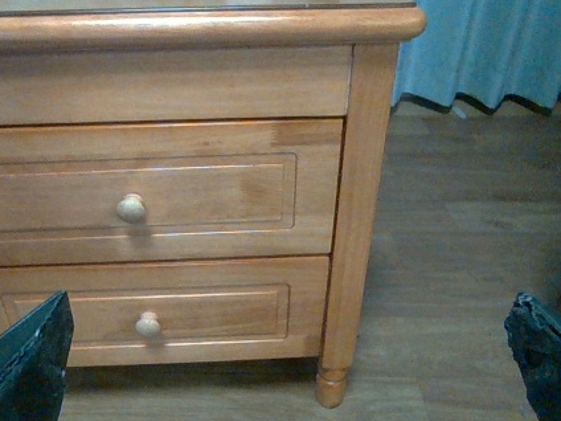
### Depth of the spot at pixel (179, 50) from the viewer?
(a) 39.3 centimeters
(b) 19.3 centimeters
(a)

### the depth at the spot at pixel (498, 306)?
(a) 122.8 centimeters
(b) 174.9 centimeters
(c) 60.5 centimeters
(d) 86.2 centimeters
(d)

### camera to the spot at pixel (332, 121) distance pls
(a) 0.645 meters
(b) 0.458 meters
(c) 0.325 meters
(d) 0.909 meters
(b)

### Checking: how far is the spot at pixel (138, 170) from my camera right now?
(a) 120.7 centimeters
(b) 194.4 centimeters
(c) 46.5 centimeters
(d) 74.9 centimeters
(c)

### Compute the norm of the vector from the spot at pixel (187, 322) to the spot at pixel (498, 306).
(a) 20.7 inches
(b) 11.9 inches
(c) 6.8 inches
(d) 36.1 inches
(a)

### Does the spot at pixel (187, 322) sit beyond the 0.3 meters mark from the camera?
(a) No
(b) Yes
(b)

